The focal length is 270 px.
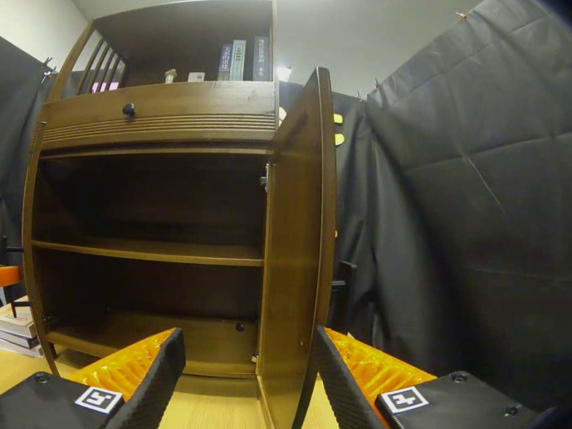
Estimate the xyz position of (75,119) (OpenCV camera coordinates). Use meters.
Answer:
(-0.407, -0.221, 0.377)

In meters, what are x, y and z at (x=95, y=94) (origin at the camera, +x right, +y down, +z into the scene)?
(-0.380, -0.289, 0.392)

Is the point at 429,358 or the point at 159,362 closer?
the point at 159,362

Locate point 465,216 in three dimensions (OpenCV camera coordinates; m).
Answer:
(0.572, 0.005, 0.710)

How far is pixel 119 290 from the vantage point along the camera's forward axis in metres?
0.73

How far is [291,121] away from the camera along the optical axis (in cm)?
28.8

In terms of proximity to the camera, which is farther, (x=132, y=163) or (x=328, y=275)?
(x=132, y=163)

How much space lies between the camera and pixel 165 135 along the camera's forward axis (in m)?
0.41

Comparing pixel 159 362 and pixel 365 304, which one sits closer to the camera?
pixel 159 362

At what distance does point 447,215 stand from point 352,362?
864 mm

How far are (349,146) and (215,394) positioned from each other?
133.8cm

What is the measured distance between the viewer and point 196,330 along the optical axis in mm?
665

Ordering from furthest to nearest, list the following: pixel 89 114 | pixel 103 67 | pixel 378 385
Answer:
pixel 103 67 → pixel 89 114 → pixel 378 385

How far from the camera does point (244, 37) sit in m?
0.67

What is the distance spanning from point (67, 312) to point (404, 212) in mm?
1273

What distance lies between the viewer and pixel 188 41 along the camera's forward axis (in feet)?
2.21

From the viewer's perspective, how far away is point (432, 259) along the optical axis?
0.89 meters

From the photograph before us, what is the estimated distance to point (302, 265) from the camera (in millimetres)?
231

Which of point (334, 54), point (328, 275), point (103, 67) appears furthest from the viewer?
point (334, 54)

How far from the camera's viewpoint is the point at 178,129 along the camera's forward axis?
16.39 inches

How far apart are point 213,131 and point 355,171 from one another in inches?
41.25

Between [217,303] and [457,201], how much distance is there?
87.7 cm

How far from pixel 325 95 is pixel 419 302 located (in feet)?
3.27
